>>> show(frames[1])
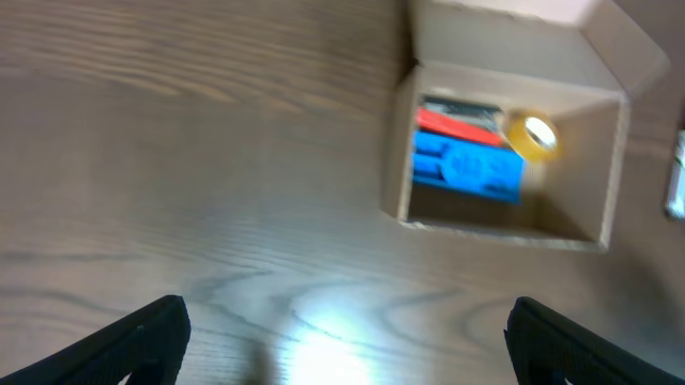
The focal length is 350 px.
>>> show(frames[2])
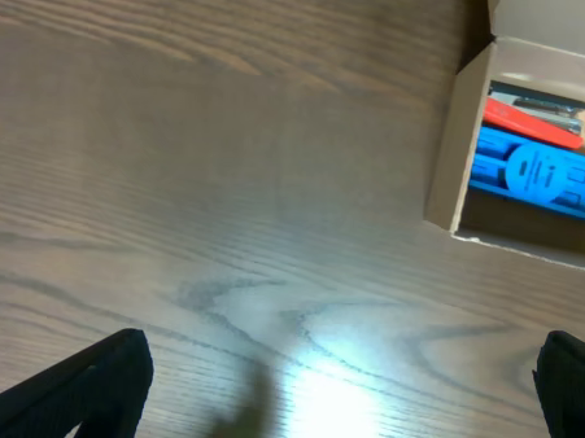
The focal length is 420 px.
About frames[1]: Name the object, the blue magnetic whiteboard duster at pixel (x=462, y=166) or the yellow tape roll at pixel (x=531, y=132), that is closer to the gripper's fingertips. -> blue magnetic whiteboard duster
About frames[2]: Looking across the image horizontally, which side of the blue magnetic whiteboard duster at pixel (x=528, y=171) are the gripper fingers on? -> left
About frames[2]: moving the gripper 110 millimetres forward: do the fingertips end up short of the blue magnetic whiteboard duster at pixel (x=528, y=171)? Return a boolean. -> True
